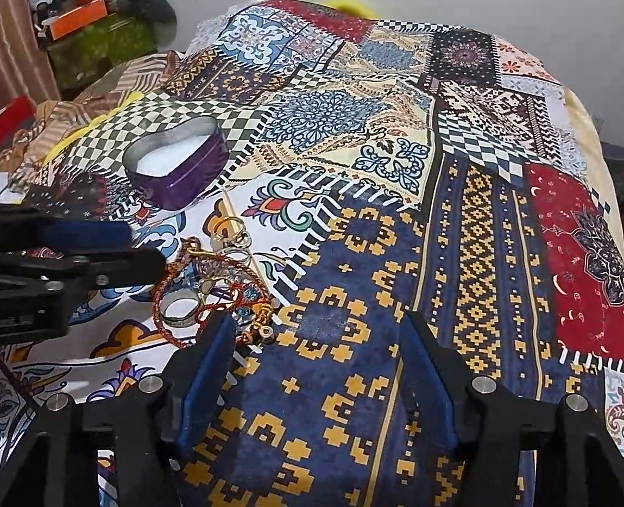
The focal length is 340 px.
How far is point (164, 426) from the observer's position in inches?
2.55

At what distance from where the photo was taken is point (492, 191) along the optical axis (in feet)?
0.792

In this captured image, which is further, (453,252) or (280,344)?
(453,252)

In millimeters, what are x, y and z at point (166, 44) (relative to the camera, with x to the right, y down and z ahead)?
(-795, -1126, 1442)

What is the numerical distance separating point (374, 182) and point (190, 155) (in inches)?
5.78

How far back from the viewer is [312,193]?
217mm

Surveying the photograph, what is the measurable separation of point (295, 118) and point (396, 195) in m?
0.154

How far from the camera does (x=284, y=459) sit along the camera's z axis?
99mm

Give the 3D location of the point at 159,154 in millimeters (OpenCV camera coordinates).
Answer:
(-145, -93, 286)

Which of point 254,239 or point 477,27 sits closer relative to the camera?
point 254,239

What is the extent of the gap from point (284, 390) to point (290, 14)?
693mm

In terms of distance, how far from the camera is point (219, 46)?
476 millimetres

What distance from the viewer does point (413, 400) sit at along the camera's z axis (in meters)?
0.126

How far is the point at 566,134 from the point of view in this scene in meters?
0.388

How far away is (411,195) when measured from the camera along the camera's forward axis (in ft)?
0.745

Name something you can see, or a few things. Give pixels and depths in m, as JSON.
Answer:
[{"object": "patchwork bedspread", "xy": [432, 202], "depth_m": 0.228}]

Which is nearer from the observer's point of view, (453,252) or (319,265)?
(319,265)

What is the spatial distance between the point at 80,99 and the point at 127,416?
1263mm
